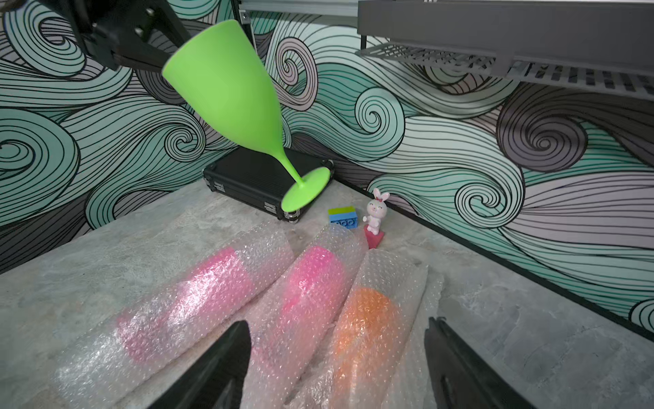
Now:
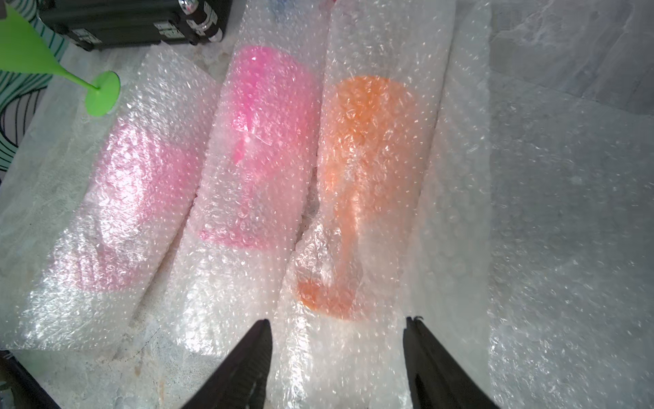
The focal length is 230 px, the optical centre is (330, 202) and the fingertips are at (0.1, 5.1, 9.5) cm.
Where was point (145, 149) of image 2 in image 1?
[236, 272]
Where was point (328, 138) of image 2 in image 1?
[350, 316]
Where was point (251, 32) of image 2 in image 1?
[325, 242]
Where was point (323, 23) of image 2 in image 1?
[361, 252]
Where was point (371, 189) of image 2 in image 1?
[367, 358]
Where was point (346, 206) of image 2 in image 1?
[350, 363]
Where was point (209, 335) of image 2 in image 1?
out of view
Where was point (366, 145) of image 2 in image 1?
[370, 329]
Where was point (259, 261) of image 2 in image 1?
[276, 383]
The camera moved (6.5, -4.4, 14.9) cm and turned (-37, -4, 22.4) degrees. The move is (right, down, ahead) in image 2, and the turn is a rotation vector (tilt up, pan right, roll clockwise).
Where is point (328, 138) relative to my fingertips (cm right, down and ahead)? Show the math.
Match in image 1: (350, 316)
Lens distortion: small
Without the rotation = (350, 316) rotated by (37, 4, -22.4) degrees = (375, 145)
Shift in x = 375 - 328 = 47 px
Pixels from centre = 375 - 330 = 45 px
Depth = (focal length × move right - pixels from centre × move ahead) / shift = (230 × 6.5 - 45 × 14.9) / 47 = (1495 - 670.5) / 47 = 824.5 / 47 = 17.5 cm
Right of the camera ≈ -0.2 cm
Down from the camera ≈ -4.5 cm
Offset = (right, down, depth) - fingertips = (-0.2, -4.5, 17.5) - (0.1, 5.1, 9.5) = (-0.3, -9.6, 8.0) cm
Between the fingers? no
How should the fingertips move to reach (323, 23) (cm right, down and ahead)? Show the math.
Match in image 1: (361, 252)
Lens distortion: small, but non-square pixels can throw off triangulation
Depth ≈ 22.4 cm
Right of the camera ≈ -0.7 cm
Down from the camera ≈ -16.4 cm
Offset = (right, down, depth) - fingertips = (-0.7, -16.4, 22.4) - (0.1, 5.1, 9.5) = (-0.8, -21.5, 12.9) cm
Between the fingers? no
